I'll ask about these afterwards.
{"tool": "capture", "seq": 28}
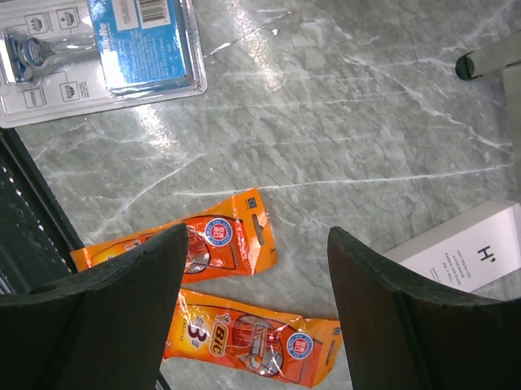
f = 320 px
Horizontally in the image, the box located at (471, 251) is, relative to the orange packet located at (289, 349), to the right.
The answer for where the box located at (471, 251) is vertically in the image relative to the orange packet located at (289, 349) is up.
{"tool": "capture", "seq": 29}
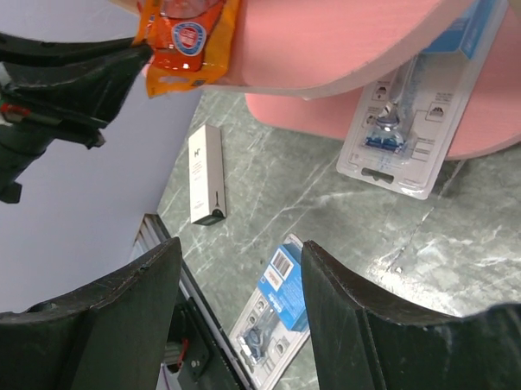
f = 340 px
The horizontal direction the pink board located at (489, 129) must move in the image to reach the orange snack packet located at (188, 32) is left.
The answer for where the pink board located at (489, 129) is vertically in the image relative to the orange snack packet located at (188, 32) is down.
